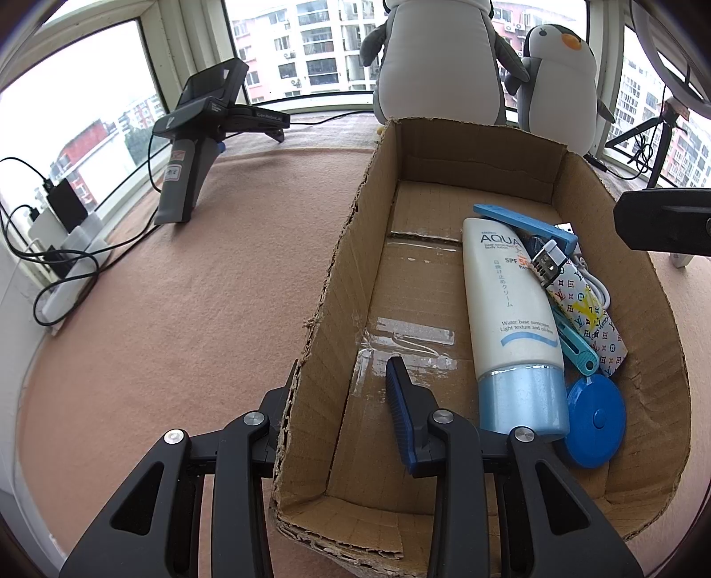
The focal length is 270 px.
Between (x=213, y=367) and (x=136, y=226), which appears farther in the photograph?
(x=136, y=226)

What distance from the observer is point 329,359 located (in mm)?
95

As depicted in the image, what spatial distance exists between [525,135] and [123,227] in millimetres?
467

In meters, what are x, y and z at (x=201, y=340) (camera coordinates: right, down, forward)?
(-0.096, 0.029, 0.157)

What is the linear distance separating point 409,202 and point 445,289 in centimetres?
8.4

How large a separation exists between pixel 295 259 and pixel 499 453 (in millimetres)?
167

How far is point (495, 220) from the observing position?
161 mm

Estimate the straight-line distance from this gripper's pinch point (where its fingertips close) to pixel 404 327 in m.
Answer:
0.037

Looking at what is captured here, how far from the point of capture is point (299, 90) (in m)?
0.414

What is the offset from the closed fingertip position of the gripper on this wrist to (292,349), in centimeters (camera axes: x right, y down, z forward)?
(-3.2, -0.5, 1.8)

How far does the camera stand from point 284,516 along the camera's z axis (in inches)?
2.05

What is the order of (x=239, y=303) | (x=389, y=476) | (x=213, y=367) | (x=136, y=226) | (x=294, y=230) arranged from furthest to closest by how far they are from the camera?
(x=136, y=226) → (x=294, y=230) → (x=239, y=303) → (x=213, y=367) → (x=389, y=476)

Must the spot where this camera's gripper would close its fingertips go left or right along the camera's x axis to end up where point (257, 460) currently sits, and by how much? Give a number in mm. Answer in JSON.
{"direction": "left", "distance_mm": 26}

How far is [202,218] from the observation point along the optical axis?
240 millimetres

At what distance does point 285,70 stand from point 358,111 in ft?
0.730

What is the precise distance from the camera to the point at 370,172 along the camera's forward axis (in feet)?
0.439

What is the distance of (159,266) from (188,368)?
0.391 feet

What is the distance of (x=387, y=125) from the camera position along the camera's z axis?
17.0 cm

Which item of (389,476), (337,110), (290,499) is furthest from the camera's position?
(337,110)

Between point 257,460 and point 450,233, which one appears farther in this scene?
point 450,233

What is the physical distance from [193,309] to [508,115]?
1.659 ft

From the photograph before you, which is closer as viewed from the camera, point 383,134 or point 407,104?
point 383,134

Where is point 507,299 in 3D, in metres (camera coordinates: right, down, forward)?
(0.073, 0.002, 0.112)

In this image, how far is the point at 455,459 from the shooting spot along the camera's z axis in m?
0.059

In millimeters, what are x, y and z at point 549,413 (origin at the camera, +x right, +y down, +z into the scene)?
(75, 44, 76)

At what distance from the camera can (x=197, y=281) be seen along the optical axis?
0.188m

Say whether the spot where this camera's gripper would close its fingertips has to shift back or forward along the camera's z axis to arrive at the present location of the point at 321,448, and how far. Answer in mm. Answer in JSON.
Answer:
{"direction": "back", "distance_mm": 42}
